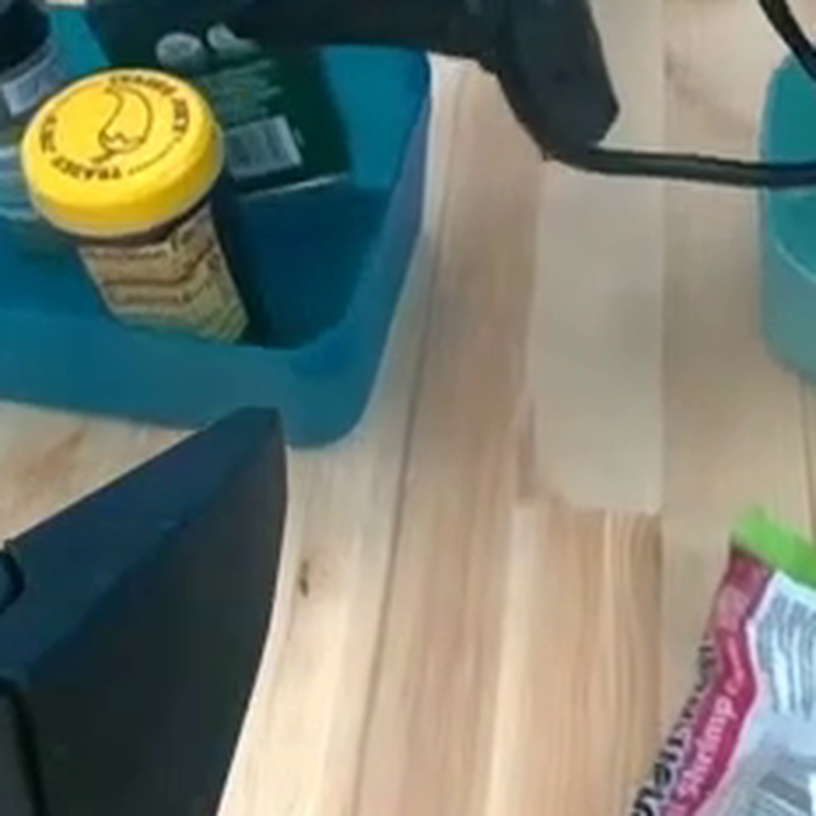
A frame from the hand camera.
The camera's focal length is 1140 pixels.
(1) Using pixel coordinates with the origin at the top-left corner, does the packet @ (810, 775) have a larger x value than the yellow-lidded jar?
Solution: Yes.
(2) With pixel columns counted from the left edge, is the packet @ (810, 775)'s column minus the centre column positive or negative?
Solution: Positive.
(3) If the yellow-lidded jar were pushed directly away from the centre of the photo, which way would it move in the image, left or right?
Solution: Left.
